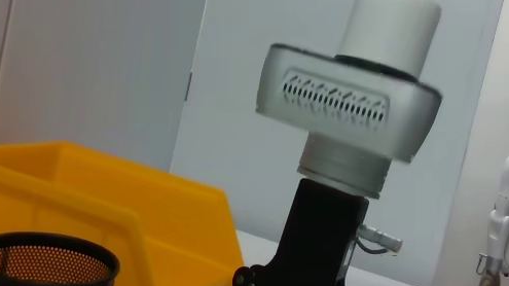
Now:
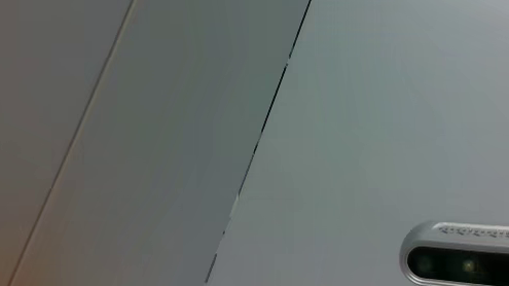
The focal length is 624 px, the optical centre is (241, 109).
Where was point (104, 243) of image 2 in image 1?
[75, 75]
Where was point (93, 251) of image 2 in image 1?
[65, 84]
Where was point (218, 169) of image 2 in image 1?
out of view
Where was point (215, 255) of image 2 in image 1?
[190, 74]
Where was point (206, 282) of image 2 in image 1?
[186, 100]
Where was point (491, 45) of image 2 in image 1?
out of view
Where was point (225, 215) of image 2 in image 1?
[194, 34]
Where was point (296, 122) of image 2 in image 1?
out of view
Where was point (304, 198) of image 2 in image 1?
[270, 5]
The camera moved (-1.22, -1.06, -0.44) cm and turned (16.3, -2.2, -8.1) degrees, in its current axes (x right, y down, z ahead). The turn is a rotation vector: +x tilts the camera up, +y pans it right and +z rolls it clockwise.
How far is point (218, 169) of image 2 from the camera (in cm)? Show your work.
In image 1: out of view, so can't triangulate
Depth by eye ≈ 86.0 cm
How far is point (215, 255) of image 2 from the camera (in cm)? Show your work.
In image 1: (190, 74)
Lens distortion: small
With the camera's turn undone = (190, 74) rotated by (-16.3, 2.2, 8.1) degrees = (206, 248)
Disparity in x = 206 - 215 = -9 px, too small to triangulate
Depth by eye ≈ 92.1 cm
